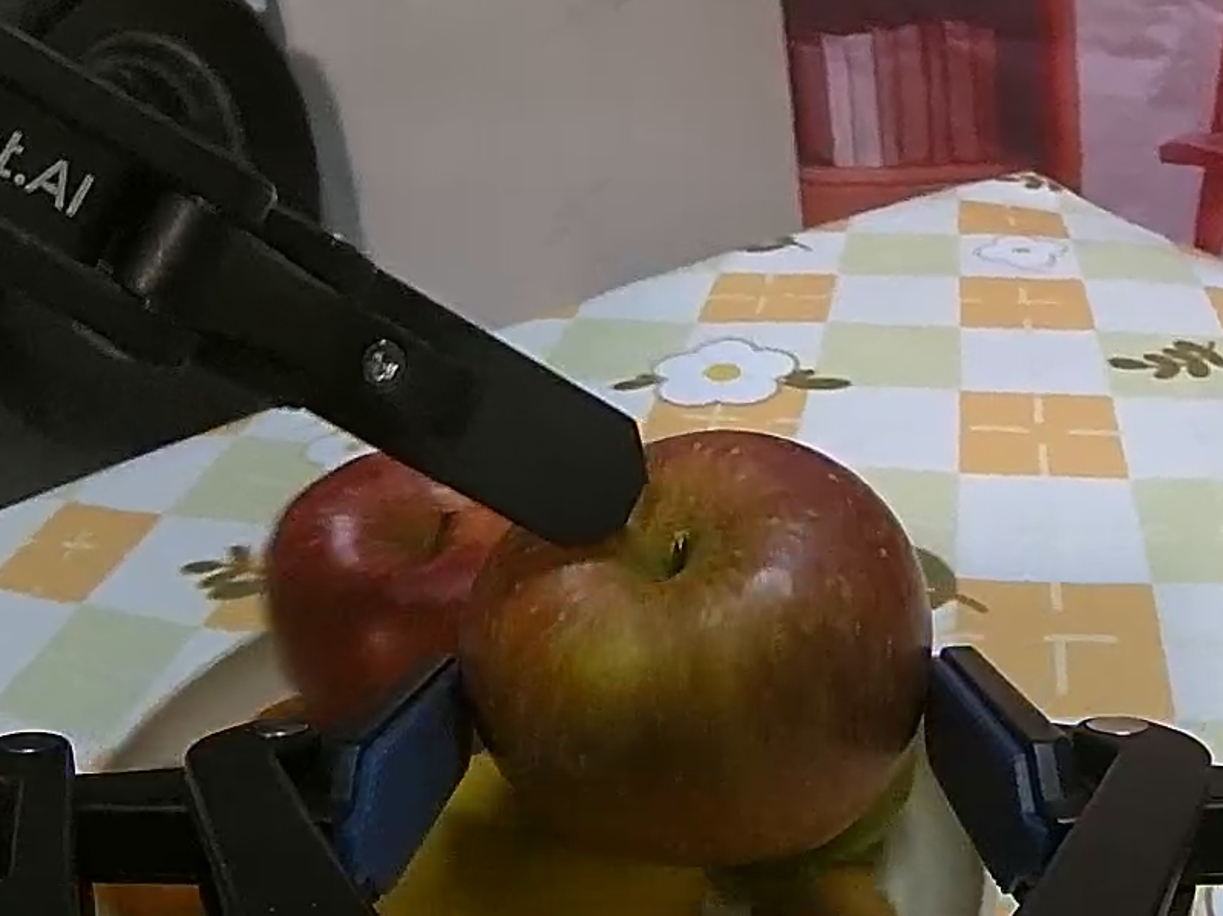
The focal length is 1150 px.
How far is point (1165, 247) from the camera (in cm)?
51.7
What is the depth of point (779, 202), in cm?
117.4
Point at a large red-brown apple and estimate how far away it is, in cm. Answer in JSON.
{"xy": [704, 683], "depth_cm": 12.1}
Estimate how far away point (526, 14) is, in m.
1.163
